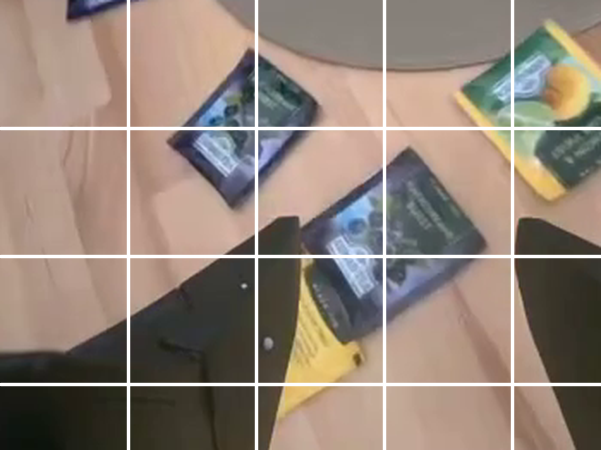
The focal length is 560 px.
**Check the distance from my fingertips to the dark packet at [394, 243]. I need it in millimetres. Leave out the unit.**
169

